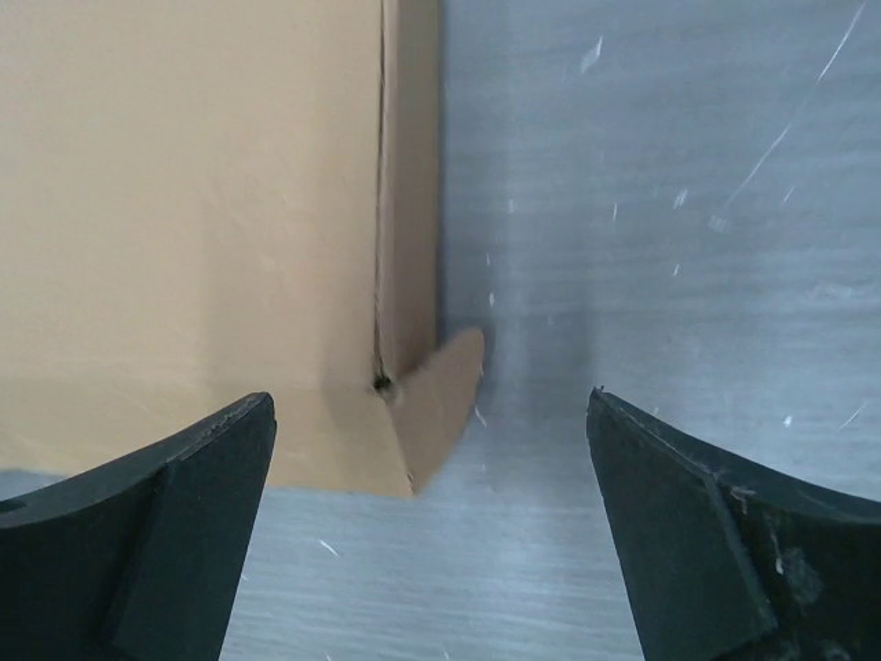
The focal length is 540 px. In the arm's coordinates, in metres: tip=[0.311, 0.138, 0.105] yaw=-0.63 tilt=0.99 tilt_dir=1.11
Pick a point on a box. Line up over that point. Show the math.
Box: pixel (218, 164)
Going straight down, the gripper lands at: (479, 396)
Gap right in the image ≈ -0.085 m
Gap up in the image ≈ 0.086 m
Image right, in the arm's axes = (cos(yaw), sin(yaw)) = (cos(-0.63), sin(-0.63)) = (0.808, -0.589)
Image up, in the arm's axes = (-sin(yaw), cos(yaw)) = (0.589, 0.808)
Move = gap right × image right + gap up × image up = -0.085 × (0.808, -0.589) + 0.086 × (0.589, 0.808) = (-0.018, 0.120) m
Target = tip + move = (0.311, 0.138) + (-0.018, 0.120) = (0.293, 0.258) m
Distance to move = √((-0.018)² + 0.120²) = 0.121 m
Lined up before the move (within 0.02 m)? 0.121 ≥ 0.02, so no
